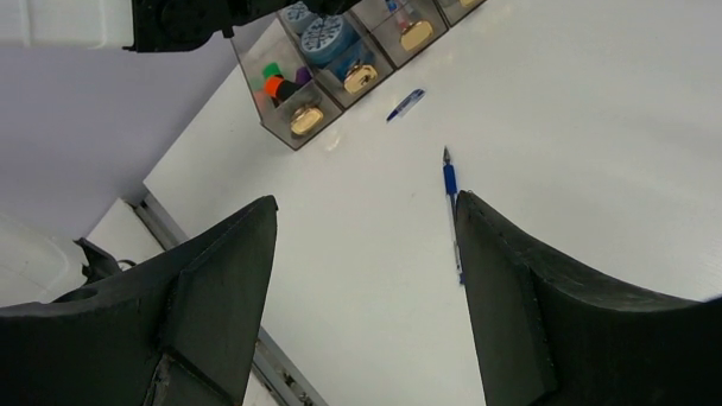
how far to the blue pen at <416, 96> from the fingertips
37.9 cm
